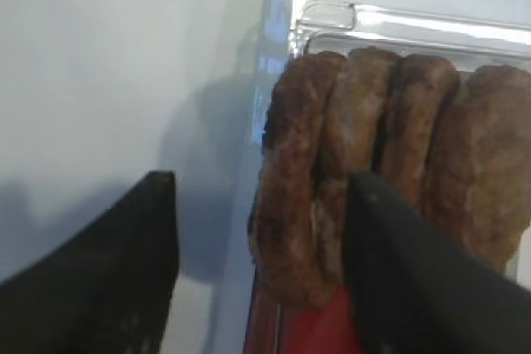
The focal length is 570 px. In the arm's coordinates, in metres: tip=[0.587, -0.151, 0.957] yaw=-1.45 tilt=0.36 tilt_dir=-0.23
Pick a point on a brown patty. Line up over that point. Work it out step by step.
Brown patty: pixel (281, 235)
Going straight down, the gripper lands at: (224, 142)
Offset right in the picture ≈ 0.011 m
Offset up in the picture ≈ -0.017 m
Picture right, in the arm's axes = (cos(yaw), sin(yaw)) = (cos(-1.45), sin(-1.45)) = (0.121, -0.993)
Picture up, in the arm's axes = (-sin(yaw), cos(yaw)) = (0.993, 0.121)
Move = offset right × picture right + offset up × picture up = 0.011 × (0.121, -0.993) + (-0.017) × (0.993, 0.121) = (-0.016, -0.013) m
Target = tip + move = (0.587, -0.151) + (-0.016, -0.013) = (0.571, -0.164) m
Length of the move = √((-0.016)² + (-0.013)²) = 0.021 m
Lined up to begin with (within 0.02 m)? 0.021 ≥ 0.02, so no
